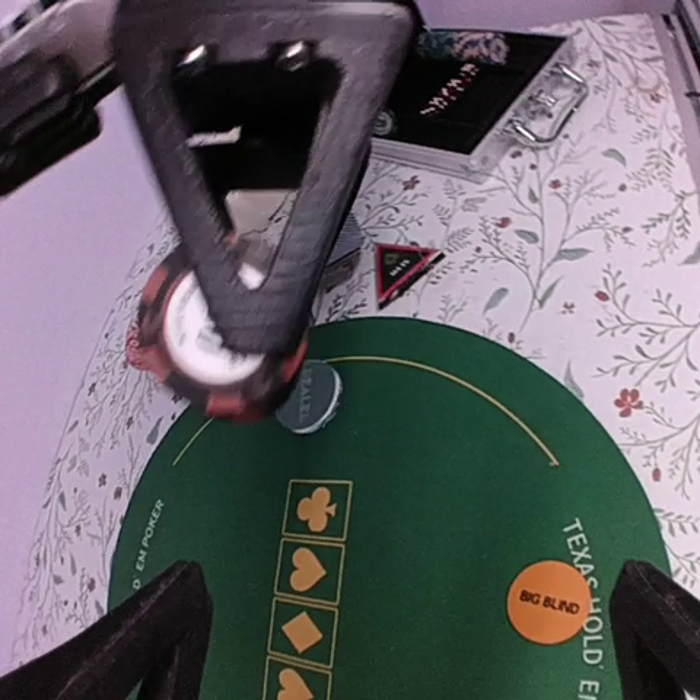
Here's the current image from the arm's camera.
Operator: Scanning this photo from top to bottom, which do you reach first, the round orange button at (550, 594) or the dealer puck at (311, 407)?
Robot: The dealer puck.
Operator: In pixel coordinates where y counts downward from the top row, which of the round orange button at (550, 594) or the dealer puck has the larger y value?
Robot: The round orange button.
Operator: If a scanner moves across this frame right to left, which of the dealer puck or the round orange button at (550, 594) gets scanned earlier?
Robot: The round orange button.
Operator: If the round orange button at (550, 594) were nudged slightly leftward in the image, would it get farther sideways from the dealer puck?
Robot: No.
